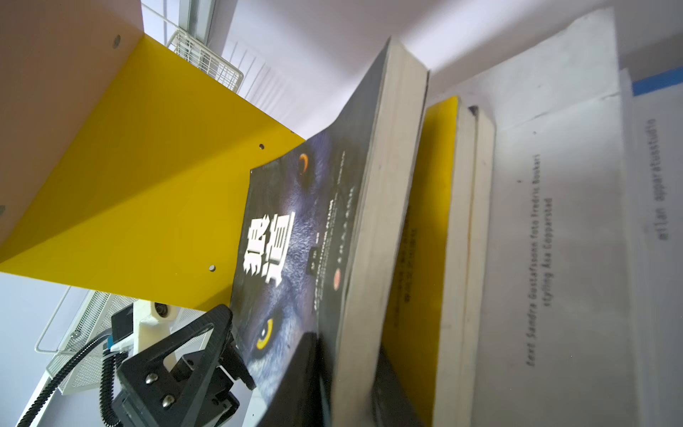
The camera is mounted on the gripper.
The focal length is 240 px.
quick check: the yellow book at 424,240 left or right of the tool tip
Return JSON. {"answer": "right"}
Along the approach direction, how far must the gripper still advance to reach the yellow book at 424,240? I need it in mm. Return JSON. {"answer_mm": 19}
